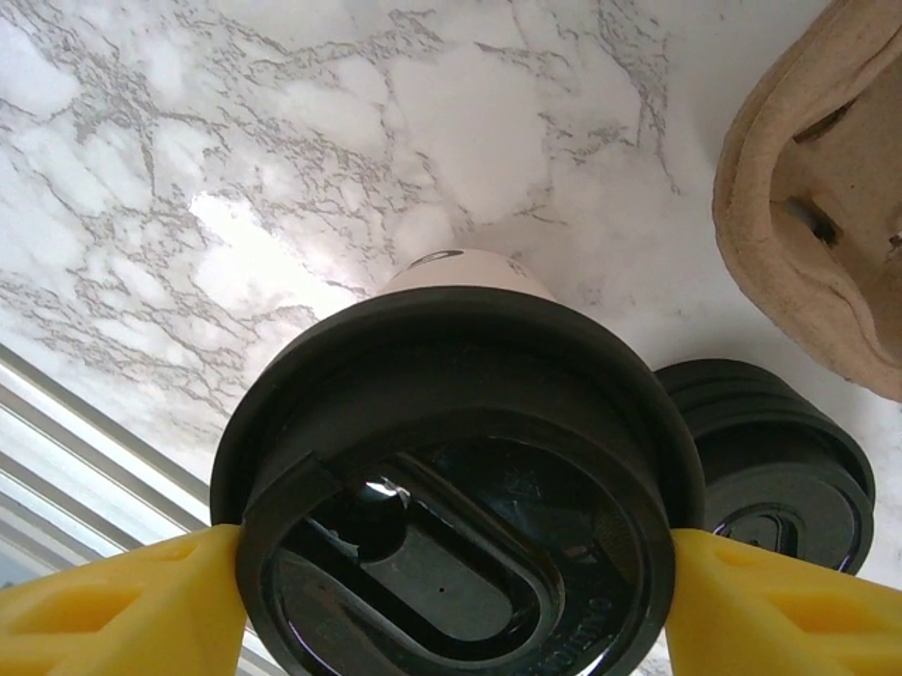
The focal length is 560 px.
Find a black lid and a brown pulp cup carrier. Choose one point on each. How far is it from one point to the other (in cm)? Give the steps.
Black lid: at (458, 468), depth ≈ 8.0 cm
Brown pulp cup carrier: at (809, 172), depth ≈ 16.5 cm
Difference in the image plane ≈ 12.7 cm
Depth difference = 16.5 - 8.0 = 8.5 cm
Distance = √(difference in the image plane² + depth difference²) = √(12.7² + 8.5²) = 15.3 cm
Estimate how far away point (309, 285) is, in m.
0.198
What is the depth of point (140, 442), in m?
0.227
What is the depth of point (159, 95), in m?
0.177
